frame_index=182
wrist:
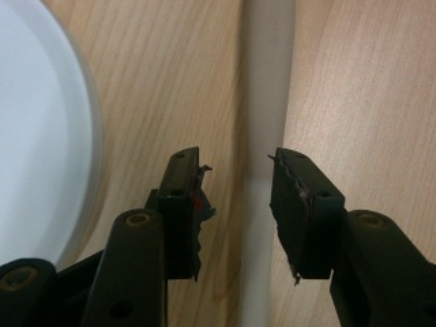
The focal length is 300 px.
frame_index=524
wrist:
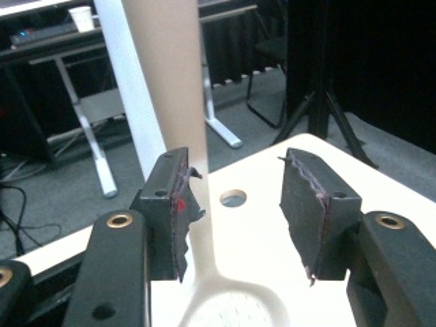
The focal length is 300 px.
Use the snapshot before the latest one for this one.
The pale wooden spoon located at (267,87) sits 140 mm from the camera.
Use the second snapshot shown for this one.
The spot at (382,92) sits 1409 mm from the camera.
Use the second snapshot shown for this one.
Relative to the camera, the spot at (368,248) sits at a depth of 67 mm.
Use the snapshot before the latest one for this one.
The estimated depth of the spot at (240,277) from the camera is 145 mm.
